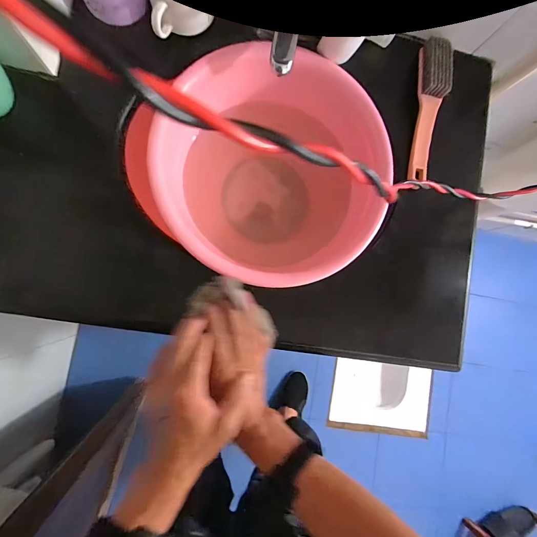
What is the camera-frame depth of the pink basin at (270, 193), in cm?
50.9
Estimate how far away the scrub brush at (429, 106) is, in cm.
47.6
